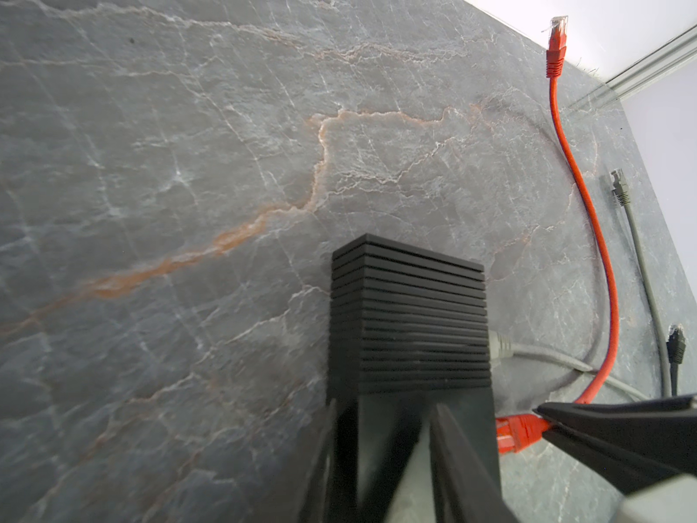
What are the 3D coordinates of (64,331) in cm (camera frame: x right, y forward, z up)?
(-7.4, 8.6, -1.7)

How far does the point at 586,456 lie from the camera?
0.123 meters

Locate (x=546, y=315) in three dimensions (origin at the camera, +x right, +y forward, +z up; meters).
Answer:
(0.143, 0.197, -0.036)

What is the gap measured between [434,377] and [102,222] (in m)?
0.114

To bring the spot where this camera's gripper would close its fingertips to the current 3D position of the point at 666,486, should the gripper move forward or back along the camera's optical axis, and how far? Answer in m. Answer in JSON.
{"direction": "back", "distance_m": 0.033}

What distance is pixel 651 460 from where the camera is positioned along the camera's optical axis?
0.101 m

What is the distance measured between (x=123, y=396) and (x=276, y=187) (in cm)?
7.9

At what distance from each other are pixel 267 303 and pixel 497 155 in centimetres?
19.8

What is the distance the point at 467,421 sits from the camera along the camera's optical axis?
0.102 metres

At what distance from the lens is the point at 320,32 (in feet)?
0.508

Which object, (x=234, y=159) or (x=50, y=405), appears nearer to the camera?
(x=50, y=405)

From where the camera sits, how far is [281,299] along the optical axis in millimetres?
114

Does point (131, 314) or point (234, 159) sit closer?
point (131, 314)

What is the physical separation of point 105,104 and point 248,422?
0.349 ft

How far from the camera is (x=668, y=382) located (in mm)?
275

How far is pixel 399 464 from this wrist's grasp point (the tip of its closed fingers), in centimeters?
1.2

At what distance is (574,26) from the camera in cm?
35.1

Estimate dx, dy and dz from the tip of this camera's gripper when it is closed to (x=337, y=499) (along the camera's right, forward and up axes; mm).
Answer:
(-12, -10, -13)

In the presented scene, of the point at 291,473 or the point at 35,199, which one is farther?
the point at 35,199

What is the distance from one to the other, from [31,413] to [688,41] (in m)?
0.810

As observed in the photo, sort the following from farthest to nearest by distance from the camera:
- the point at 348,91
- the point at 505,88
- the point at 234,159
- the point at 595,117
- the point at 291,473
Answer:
the point at 595,117
the point at 505,88
the point at 348,91
the point at 234,159
the point at 291,473

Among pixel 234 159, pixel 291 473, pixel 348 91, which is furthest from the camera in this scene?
pixel 348 91

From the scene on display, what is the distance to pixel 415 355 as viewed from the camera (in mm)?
101

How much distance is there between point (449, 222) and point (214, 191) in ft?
0.405

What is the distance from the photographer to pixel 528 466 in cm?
15.5

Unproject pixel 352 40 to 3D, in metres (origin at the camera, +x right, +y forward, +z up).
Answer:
(0.003, 0.165, 0.116)

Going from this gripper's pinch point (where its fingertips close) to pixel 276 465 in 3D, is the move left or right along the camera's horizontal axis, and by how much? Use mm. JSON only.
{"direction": "left", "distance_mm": 32}
